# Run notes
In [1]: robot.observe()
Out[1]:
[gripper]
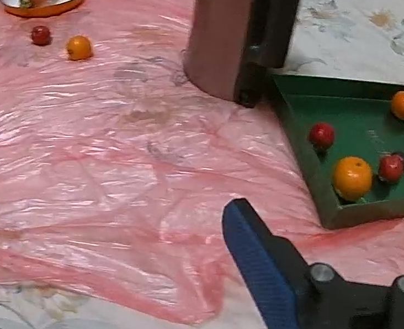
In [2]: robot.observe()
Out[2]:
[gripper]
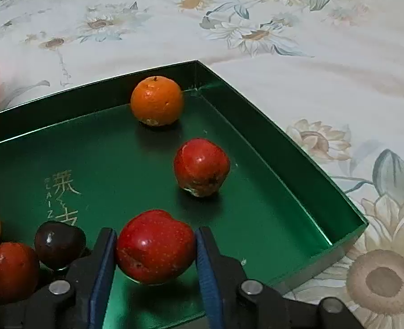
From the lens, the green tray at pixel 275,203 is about 17.7 centimetres away.
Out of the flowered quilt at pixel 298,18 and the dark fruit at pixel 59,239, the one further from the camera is the flowered quilt.
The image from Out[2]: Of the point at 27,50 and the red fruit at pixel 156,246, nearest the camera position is the red fruit at pixel 156,246.
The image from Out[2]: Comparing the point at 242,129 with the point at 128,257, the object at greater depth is the point at 242,129.
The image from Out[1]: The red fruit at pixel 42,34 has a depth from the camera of 44.9 centimetres.
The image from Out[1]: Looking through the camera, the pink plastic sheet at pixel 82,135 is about 33.4 centimetres away.
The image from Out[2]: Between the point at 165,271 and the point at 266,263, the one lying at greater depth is the point at 266,263.
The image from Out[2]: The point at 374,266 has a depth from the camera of 13.5 centimetres.
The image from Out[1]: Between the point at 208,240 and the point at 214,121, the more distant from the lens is the point at 214,121.
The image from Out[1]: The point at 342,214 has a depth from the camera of 29.6 centimetres.
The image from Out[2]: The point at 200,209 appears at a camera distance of 17.3 centimetres.
